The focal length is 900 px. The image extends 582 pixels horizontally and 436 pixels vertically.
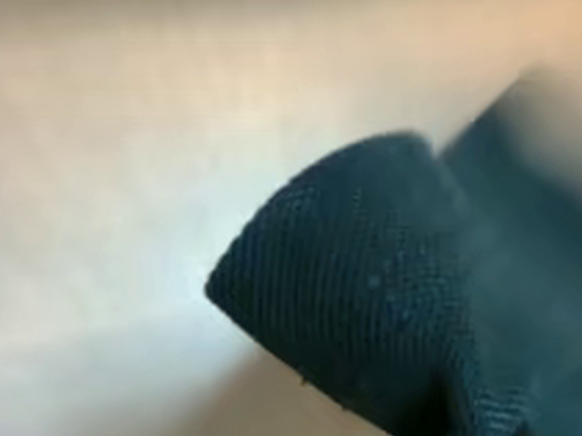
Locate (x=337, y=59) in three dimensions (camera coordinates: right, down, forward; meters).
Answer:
(0.024, -0.079, 0.449)

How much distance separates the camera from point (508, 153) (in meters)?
0.445

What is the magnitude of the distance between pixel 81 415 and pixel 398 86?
0.205m

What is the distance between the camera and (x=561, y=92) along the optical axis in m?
0.459

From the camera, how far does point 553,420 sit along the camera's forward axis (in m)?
0.408

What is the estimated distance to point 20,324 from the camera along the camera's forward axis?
40.0 cm

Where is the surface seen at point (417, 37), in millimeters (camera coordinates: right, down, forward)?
(66, -94, 458)

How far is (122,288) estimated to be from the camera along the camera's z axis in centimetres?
40.8

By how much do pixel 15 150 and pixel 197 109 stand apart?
7.9 cm

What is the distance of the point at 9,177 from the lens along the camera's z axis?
416 mm

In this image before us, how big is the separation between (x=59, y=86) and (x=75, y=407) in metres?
0.141

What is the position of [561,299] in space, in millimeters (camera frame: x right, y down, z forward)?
(131, 40, 425)

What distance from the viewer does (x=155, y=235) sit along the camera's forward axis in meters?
0.416

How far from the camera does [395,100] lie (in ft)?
1.463

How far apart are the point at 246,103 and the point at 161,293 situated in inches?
3.81

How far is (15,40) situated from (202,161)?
10.0 centimetres

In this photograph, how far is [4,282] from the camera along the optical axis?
404 millimetres
